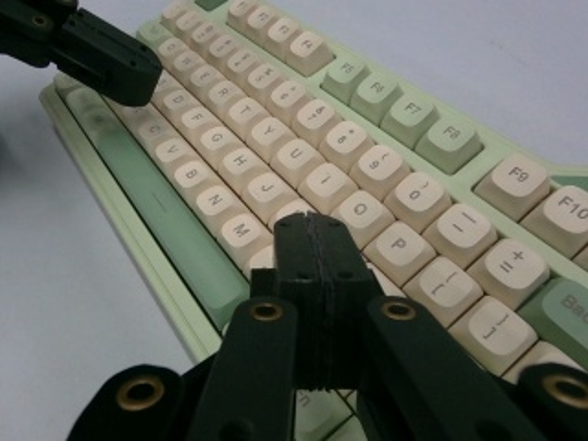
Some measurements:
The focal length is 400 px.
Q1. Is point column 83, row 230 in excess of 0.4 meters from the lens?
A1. no

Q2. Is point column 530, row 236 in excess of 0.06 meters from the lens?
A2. yes

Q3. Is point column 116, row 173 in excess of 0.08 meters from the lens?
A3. yes

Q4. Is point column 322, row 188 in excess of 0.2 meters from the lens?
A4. no

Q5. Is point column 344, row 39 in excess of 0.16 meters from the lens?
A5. yes

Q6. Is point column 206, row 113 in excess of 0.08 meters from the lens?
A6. yes

